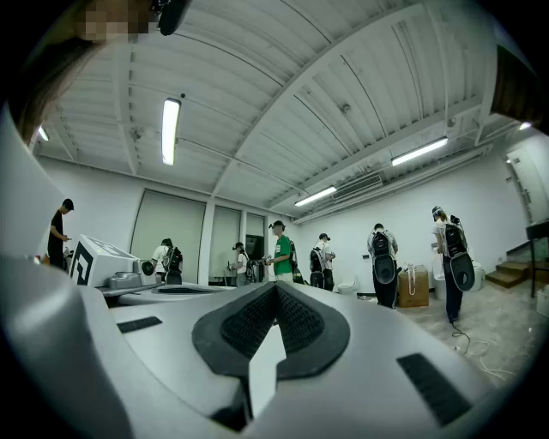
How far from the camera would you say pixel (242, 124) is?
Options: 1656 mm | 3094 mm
1656 mm

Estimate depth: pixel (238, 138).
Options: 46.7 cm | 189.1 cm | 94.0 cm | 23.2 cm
189.1 cm

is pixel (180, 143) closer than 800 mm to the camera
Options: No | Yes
No

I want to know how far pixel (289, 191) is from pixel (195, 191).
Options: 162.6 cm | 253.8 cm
253.8 cm

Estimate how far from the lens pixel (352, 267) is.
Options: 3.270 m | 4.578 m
3.270 m

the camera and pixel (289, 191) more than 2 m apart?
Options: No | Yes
Yes

